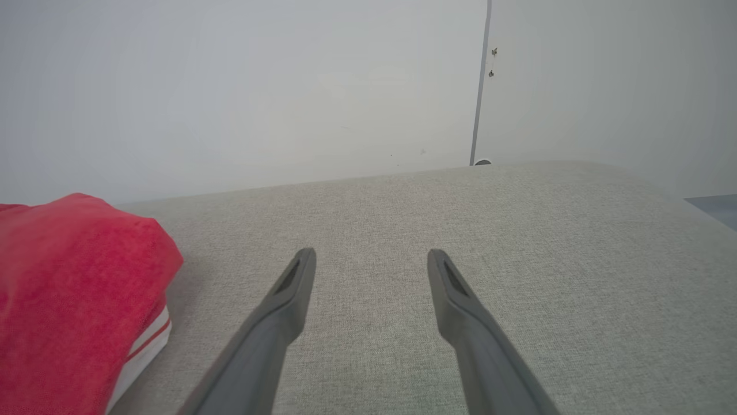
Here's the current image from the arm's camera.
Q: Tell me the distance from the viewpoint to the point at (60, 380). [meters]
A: about 0.123 metres
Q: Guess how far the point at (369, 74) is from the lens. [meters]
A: about 0.498 metres
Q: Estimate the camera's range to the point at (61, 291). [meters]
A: about 0.137 metres
